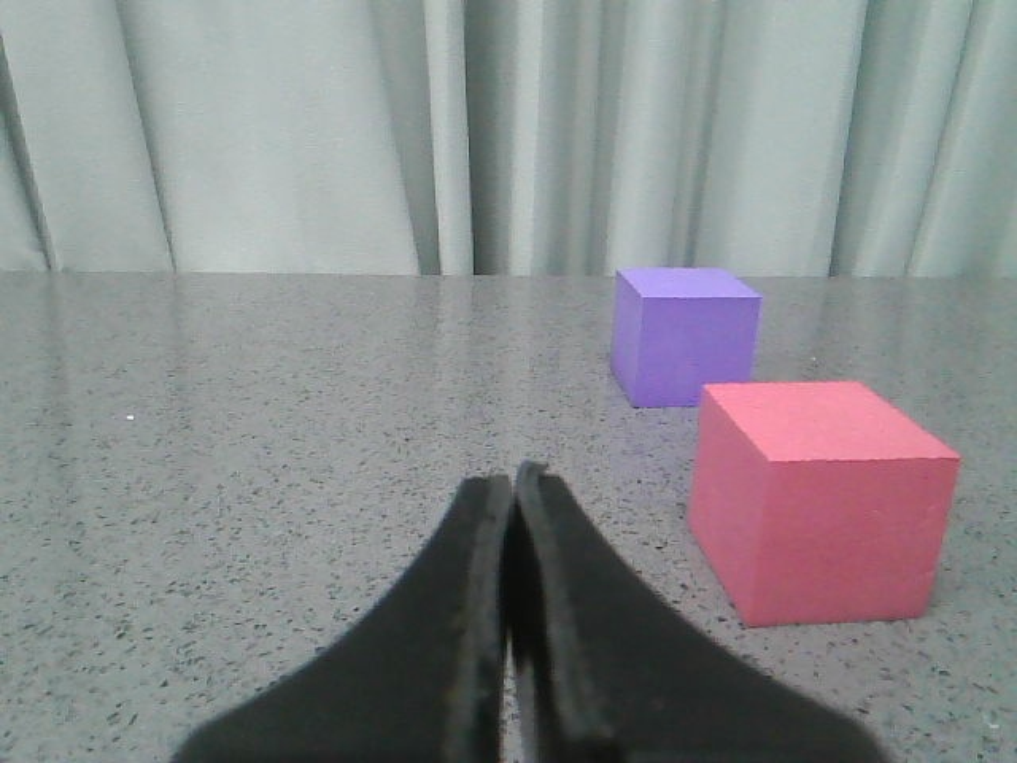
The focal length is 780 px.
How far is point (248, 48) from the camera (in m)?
0.590
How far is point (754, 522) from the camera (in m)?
0.242
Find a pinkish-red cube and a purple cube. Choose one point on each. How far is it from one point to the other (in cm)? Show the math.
Pinkish-red cube: at (823, 491), depth ≈ 23.3 cm
Purple cube: at (687, 321), depth ≈ 39.1 cm
Gap in the image plane ≈ 5.6 cm
Depth gap = 39.1 − 23.3 = 15.8 cm
Straight-line distance = √(gap in the image plane² + depth gap²) = √(5.6² + 15.8²) = 16.8 cm
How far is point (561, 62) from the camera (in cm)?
62.2
